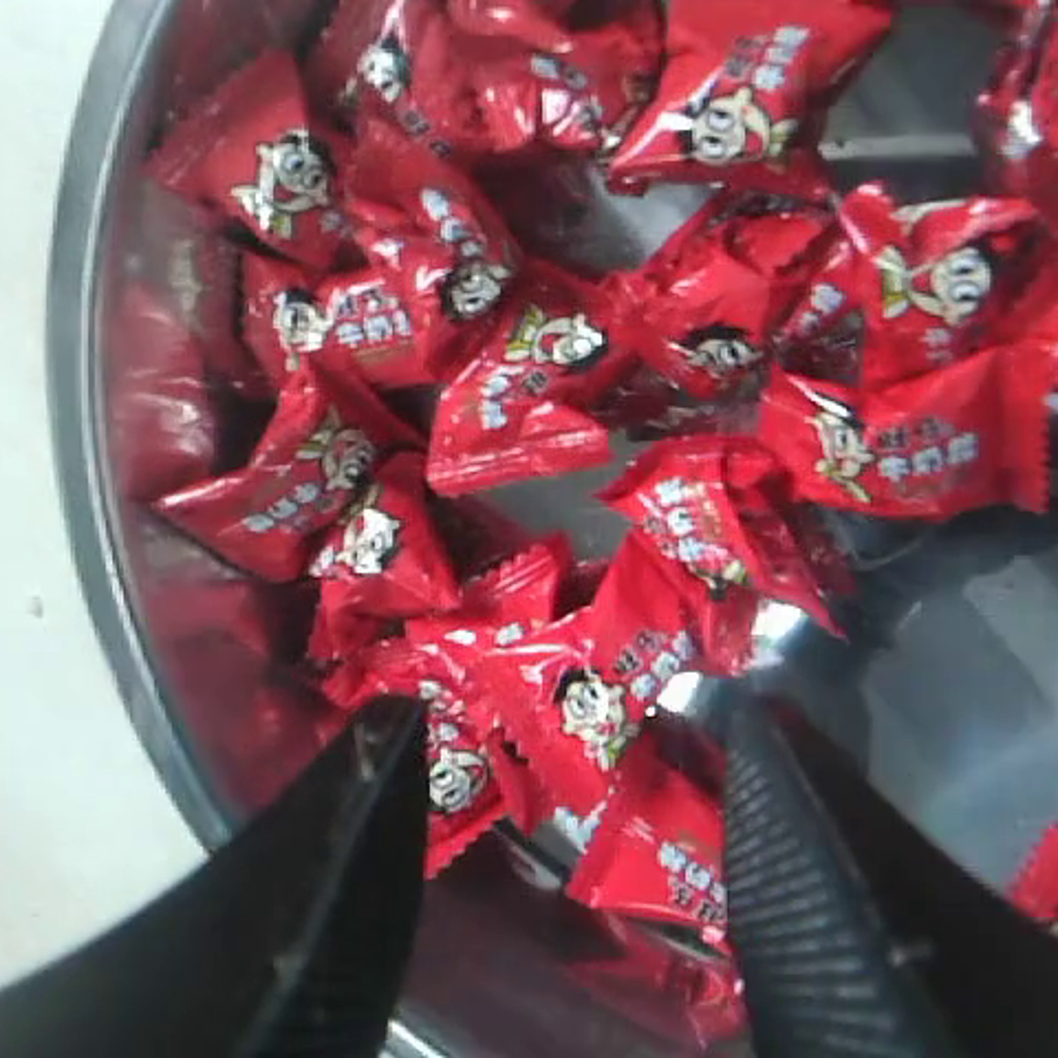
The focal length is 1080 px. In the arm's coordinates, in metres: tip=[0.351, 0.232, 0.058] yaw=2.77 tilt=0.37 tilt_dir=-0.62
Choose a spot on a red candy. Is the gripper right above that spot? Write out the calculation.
Red candy: at (261, 516)
Spot straight below the gripper: (695, 610)
Offset right in the picture ≈ -0.069 m
Offset up in the picture ≈ 0.010 m
Picture right, in the arm's axes = (cos(yaw), sin(yaw)) = (cos(2.77), sin(2.77)) = (-0.932, 0.363)
Picture up, in the arm's axes = (-sin(yaw), cos(yaw)) = (-0.363, -0.932)
Move = offset right · picture right + offset up · picture up = -0.069 · (-0.932, 0.363) + 0.010 · (-0.363, -0.932) = (0.061, -0.034) m
Goal = tip + move = (0.351, 0.232) + (0.061, -0.034) = (0.412, 0.198) m
Distance to move = √(0.061² + (-0.034)²) = 0.070 m
Lined up (within 0.02 m)? 0.070 ≥ 0.02, so no
